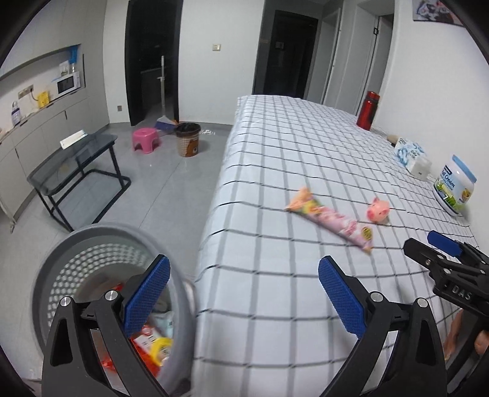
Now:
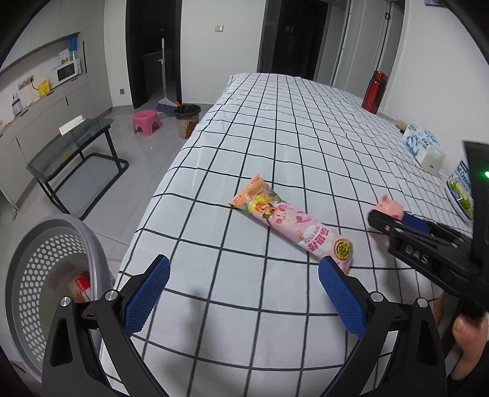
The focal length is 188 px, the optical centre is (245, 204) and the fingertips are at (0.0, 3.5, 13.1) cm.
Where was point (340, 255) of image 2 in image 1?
[366, 236]
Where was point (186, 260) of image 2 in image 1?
[268, 249]
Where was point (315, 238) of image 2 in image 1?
[350, 227]
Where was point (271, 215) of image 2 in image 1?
[320, 214]
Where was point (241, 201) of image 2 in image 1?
[297, 205]
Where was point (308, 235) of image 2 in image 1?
[345, 225]
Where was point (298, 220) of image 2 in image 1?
[337, 217]
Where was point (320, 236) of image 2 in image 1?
[352, 226]
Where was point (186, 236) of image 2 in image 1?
[264, 232]
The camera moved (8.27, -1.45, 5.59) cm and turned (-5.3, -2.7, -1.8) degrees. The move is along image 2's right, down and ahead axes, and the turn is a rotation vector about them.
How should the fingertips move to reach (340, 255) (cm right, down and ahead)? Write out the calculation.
Same point in image 1: (366, 236)
Lens distortion: too large to triangulate
Depth: about 14.1 cm
Right of the camera: about 8.1 cm
Down from the camera: about 4.3 cm
From the fingertips = (right, down, depth) - fingertips = (8.1, 4.3, 14.1) - (0.0, 3.5, 13.1) = (8.1, 0.8, 1.0) cm
If I closed now, would that point be between the fingertips? no
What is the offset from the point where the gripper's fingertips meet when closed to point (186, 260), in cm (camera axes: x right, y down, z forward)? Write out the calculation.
Same point in image 1: (268, 249)
Lens distortion: small
Corrected for the turn = (268, 249) rotated by (5.3, 2.7, 1.8) degrees = (275, 232)
Shift in x = 275 - 186 = 89 px
Pixels from centre = 275 - 245 = 30 px
Depth = (focal length * move right - pixels from centre * move ahead) / shift = (188 * 8.27 - 30 * 5.59) / 89 = (1554.76 - 167.7) / 89 = 1387.06 / 89 = 15.6 cm
Right of the camera: about -5.2 cm
Down from the camera: about 4.9 cm
From the fingertips = (right, down, depth) - fingertips = (-5.2, 4.9, 15.6) - (0.0, 3.5, 13.1) = (-5.2, 1.4, 2.5) cm
If I closed now, would that point be between the fingertips? no
